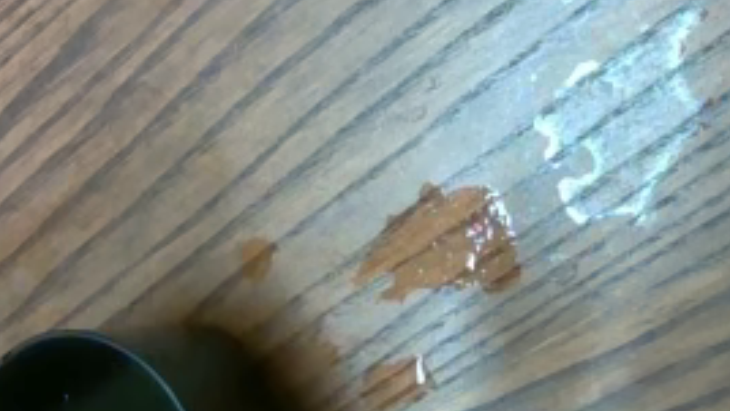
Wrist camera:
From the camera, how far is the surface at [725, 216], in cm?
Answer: The camera is 17.4 centimetres from the surface at [725, 216].
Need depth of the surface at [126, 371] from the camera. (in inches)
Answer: It's 8.7 inches away.
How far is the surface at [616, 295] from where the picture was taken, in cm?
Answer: Somewhere near 18.3 centimetres.
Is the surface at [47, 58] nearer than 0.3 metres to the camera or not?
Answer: Yes
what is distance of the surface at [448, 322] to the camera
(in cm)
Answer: Depth: 19.7 centimetres.
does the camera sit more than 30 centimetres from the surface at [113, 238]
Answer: No
